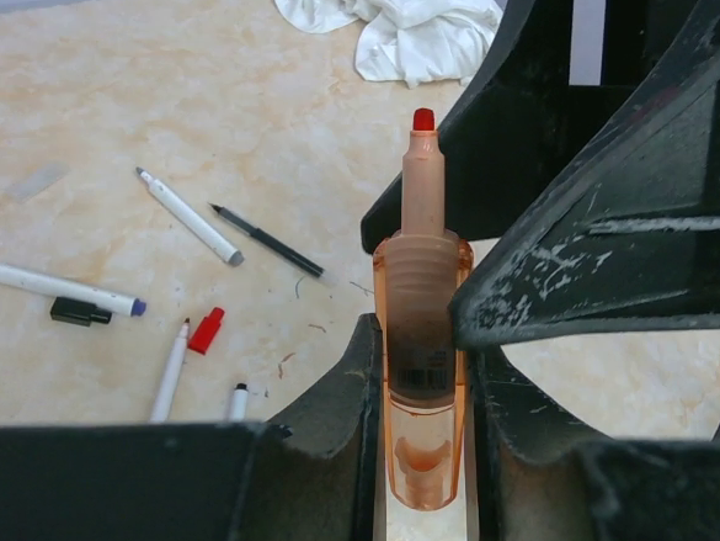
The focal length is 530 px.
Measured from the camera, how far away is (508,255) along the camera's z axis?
0.339 feet

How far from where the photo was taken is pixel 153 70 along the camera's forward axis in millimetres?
504

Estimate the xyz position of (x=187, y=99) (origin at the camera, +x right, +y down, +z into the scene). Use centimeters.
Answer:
(-15.3, -15.5, 50.0)

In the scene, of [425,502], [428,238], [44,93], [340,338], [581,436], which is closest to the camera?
[581,436]

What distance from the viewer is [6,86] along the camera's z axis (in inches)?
17.79

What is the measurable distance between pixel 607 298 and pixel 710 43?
0.181 feet

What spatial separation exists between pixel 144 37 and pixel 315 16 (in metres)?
0.18

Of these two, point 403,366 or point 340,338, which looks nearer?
point 403,366

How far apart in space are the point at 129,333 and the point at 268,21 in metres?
0.38

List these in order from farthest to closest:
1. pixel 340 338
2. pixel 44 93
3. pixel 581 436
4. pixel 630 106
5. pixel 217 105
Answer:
pixel 217 105 > pixel 44 93 > pixel 340 338 > pixel 630 106 > pixel 581 436

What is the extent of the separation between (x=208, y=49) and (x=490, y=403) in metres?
0.54

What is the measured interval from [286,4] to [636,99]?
22.94 inches

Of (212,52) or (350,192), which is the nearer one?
(350,192)

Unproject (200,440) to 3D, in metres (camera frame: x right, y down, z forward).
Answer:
(-0.011, 0.012, 0.040)

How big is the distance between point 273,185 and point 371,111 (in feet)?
0.50

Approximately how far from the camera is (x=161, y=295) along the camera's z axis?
40.6 centimetres

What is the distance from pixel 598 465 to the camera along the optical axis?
3.7 centimetres

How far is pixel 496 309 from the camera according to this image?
0.348 ft

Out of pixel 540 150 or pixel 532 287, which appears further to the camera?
pixel 540 150

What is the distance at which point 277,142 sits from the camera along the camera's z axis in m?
0.51

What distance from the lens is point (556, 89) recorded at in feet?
0.55

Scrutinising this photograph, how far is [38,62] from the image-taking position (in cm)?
47.2

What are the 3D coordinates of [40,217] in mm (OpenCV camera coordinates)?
(-226, -38, 408)
